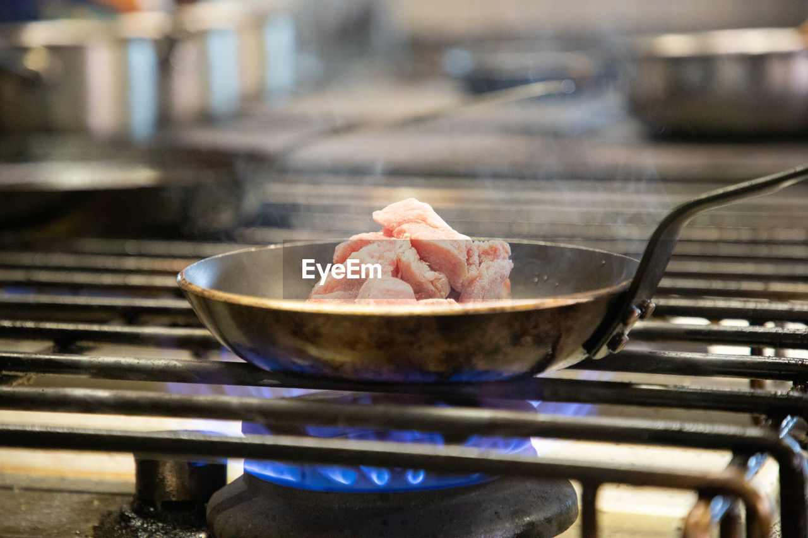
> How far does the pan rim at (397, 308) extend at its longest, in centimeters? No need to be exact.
approx. 23 centimeters
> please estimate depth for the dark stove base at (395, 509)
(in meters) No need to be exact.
approx. 0.68 meters
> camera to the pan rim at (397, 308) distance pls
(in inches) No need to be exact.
approx. 24 inches
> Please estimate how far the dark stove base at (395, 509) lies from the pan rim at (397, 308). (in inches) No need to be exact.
approx. 5 inches
